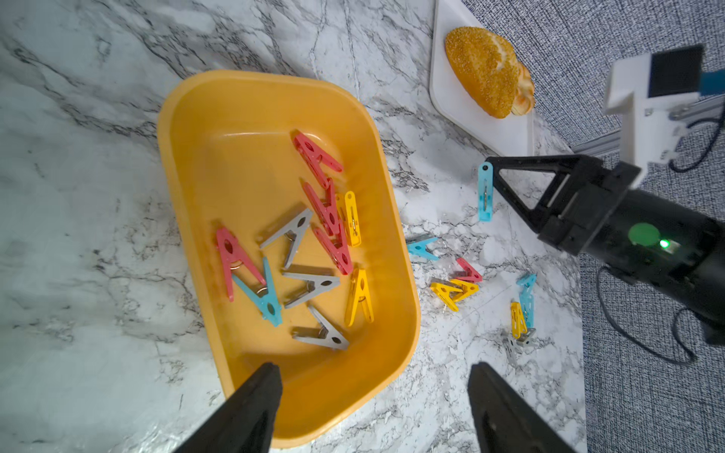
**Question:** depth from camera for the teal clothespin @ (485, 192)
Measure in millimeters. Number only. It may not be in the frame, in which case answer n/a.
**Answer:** 255

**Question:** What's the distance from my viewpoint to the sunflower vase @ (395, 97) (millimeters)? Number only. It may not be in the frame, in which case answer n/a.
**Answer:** n/a

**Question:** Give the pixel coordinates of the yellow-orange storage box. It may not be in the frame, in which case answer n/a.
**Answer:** (168, 156)

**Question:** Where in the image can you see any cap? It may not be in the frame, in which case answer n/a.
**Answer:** n/a

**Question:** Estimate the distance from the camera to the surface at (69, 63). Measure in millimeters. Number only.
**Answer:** 171

